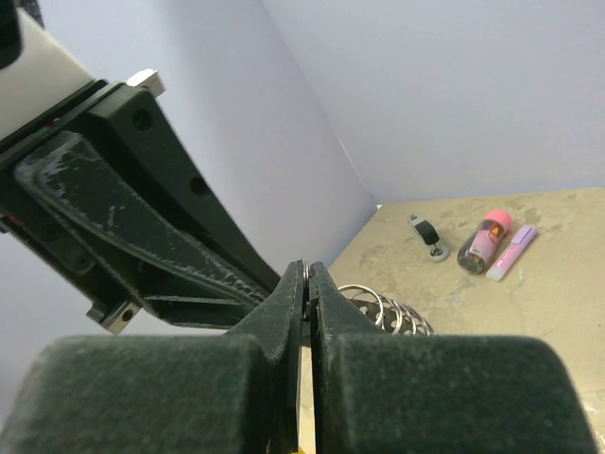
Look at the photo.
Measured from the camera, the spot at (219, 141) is 762 millimetres away.
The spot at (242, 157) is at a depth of 792 millimetres.
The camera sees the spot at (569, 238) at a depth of 558 millimetres.
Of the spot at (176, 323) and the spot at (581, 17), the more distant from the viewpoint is the spot at (581, 17).
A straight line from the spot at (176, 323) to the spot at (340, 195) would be 804 millimetres long.
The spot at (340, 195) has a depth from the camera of 958 millimetres.
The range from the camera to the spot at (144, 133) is 132 millimetres.
